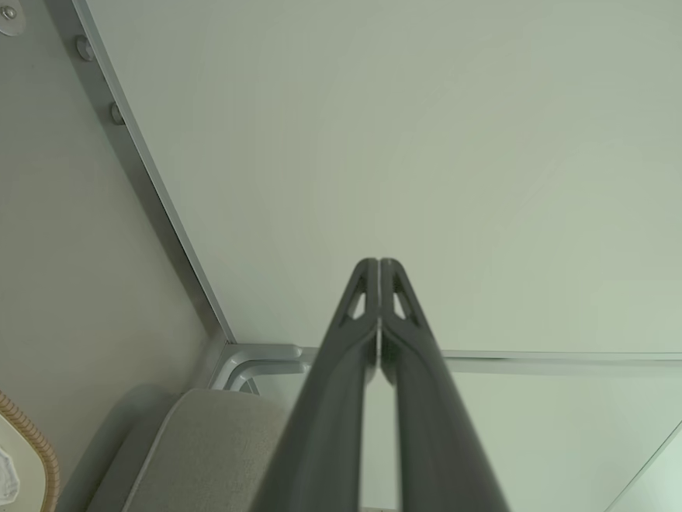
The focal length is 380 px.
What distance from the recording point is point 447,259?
0.683m

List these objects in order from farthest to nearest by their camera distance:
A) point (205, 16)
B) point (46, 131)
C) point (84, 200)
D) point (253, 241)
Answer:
point (253, 241)
point (84, 200)
point (46, 131)
point (205, 16)

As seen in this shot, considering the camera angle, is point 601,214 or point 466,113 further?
point 601,214

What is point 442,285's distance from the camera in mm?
726

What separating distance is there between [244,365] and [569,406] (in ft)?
2.688

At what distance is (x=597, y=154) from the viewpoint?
0.507 metres

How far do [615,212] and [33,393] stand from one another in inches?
34.92

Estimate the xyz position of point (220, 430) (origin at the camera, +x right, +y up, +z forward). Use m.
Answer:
(-0.186, -0.271, 0.604)

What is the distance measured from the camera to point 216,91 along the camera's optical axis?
548 mm

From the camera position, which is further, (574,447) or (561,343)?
(574,447)

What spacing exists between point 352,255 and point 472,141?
29.3 cm

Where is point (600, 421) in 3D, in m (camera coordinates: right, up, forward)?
(0.668, -0.428, 0.919)

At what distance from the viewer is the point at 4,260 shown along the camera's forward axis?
487 mm

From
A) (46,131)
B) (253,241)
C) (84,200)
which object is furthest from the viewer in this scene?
(253,241)

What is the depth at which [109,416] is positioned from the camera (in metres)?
0.656

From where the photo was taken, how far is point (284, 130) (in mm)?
572

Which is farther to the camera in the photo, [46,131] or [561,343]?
[561,343]

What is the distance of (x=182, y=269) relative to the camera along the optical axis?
86.6cm

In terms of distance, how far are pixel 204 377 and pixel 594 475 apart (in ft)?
3.935

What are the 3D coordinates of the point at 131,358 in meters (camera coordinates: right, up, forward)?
(-0.379, -0.186, 0.709)

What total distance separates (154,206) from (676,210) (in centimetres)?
91.8

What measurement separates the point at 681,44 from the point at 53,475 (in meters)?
0.842

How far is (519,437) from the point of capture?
102.0cm
